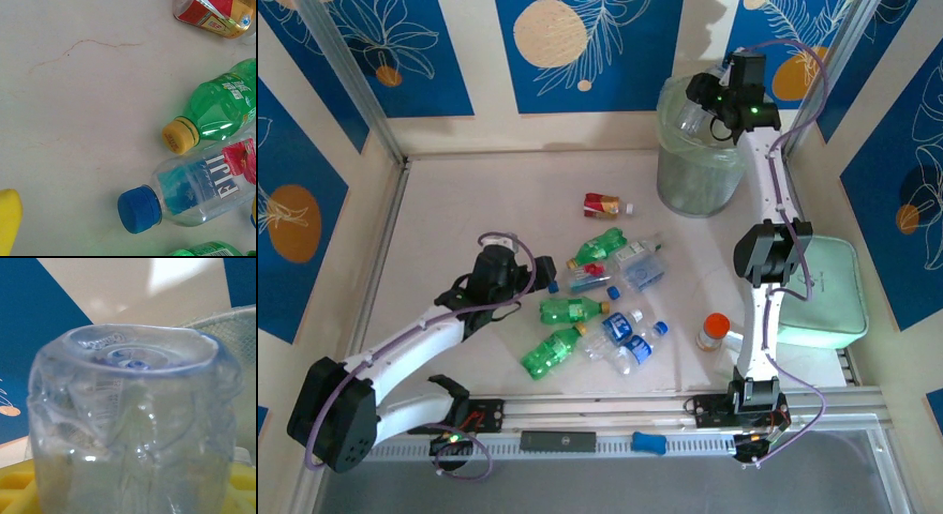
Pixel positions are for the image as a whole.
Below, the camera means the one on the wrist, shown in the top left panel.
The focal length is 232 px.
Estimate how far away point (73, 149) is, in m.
0.20
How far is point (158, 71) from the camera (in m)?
0.27
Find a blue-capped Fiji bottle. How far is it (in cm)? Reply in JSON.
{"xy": [203, 188], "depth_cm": 17.6}
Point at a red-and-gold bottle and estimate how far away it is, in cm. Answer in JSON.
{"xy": [217, 6], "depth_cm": 27.3}
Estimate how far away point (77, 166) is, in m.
0.20
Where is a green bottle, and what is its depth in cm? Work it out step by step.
Position in the image: (226, 103)
Endpoints: (204, 82), (239, 128)
Apparent span = √((239 − 204)² + (128 − 82)²) = 58 px
Real span ≈ 5.6 cm
Distance = focal length × real span / apparent span = 232 × 5.6 / 58 = 22.4 cm
